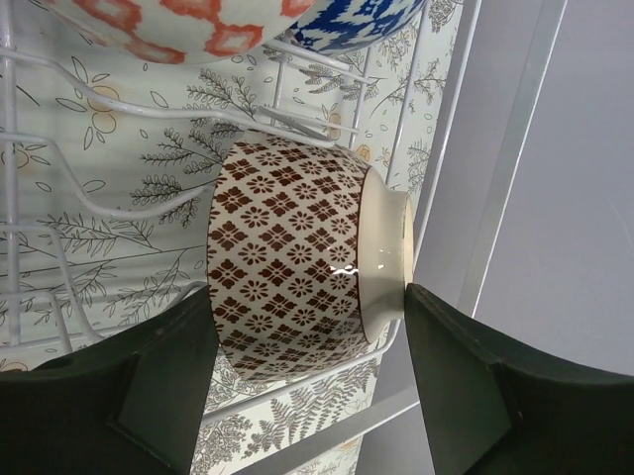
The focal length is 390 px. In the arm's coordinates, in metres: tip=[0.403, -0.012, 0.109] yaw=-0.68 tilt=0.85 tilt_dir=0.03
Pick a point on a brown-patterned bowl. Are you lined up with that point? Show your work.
Brown-patterned bowl: pixel (309, 249)
Spot straight below the gripper: (313, 291)
Gap right in the image ~ -0.012 m
Gap up in the image ~ 0.024 m
Image right, in the arm's axes = (cos(yaw), sin(yaw)) = (cos(-0.68), sin(-0.68)) = (0.778, -0.629)
Image up, in the arm's axes = (-sin(yaw), cos(yaw)) = (0.629, 0.778)
Move = gap right * image right + gap up * image up = -0.012 * (0.778, -0.629) + 0.024 * (0.629, 0.778) = (0.006, 0.026) m
Goal = tip + move = (0.403, -0.012) + (0.006, 0.026) = (0.409, 0.014) m
Distance to move = sqrt(0.006**2 + 0.026**2) = 0.027 m
Lined up (within 0.02 m)? 0.027 >= 0.02, so no
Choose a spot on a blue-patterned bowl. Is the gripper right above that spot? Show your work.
Blue-patterned bowl: pixel (338, 27)
Spot straight below the gripper: (313, 291)
Gap right in the image ~ 0.024 m
Gap up in the image ~ 0.094 m
Image right, in the arm's axes = (cos(yaw), sin(yaw)) = (cos(-0.68), sin(-0.68)) = (0.778, -0.629)
Image up, in the arm's axes = (-sin(yaw), cos(yaw)) = (0.629, 0.778)
Move = gap right * image right + gap up * image up = 0.024 * (0.778, -0.629) + 0.094 * (0.629, 0.778) = (0.078, 0.058) m
Goal = tip + move = (0.403, -0.012) + (0.078, 0.058) = (0.481, 0.046) m
Distance to move = sqrt(0.078**2 + 0.058**2) = 0.097 m
Lined up (within 0.02 m)? 0.097 >= 0.02, so no
